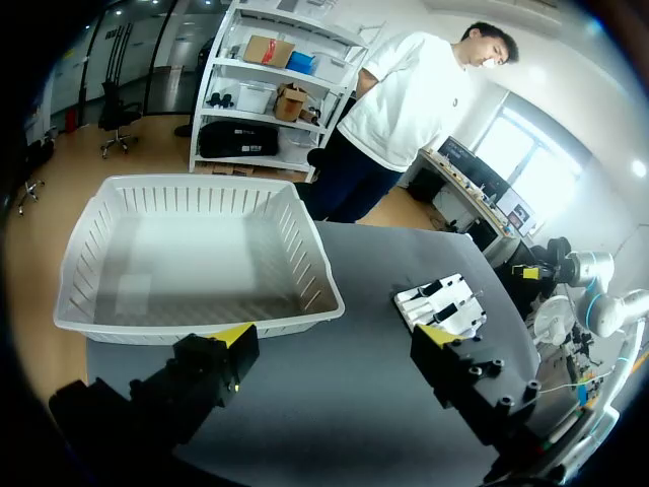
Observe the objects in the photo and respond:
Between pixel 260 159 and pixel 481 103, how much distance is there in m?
3.37

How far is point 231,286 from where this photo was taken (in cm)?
26.1

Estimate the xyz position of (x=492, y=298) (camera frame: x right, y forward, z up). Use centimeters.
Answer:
(52.9, 55.6, -16.9)

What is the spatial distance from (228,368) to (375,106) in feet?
2.83

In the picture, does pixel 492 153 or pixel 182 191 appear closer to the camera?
pixel 182 191

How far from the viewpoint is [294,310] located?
0.28 m

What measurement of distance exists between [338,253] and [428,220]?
272.8 centimetres

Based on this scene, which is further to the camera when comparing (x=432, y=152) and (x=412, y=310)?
(x=432, y=152)

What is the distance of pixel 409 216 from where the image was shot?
2.53 meters

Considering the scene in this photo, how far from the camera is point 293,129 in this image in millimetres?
1818

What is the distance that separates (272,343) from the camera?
23.3cm

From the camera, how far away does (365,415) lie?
0.21 meters

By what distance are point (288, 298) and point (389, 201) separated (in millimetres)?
2511

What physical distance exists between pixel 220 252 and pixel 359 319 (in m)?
0.23

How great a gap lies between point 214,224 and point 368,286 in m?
0.28

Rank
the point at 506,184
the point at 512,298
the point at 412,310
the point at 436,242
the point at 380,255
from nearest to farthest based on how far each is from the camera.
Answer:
the point at 412,310 < the point at 380,255 < the point at 436,242 < the point at 512,298 < the point at 506,184

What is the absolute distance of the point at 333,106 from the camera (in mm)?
1703

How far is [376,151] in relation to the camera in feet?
2.53

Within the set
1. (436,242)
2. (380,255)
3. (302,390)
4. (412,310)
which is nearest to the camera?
(302,390)

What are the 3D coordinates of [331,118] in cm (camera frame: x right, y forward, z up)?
(-2.6, 168.1, 117.7)

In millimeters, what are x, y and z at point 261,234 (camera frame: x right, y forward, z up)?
(-122, 342, 22)

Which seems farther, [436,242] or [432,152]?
[432,152]

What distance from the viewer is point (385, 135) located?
714 millimetres
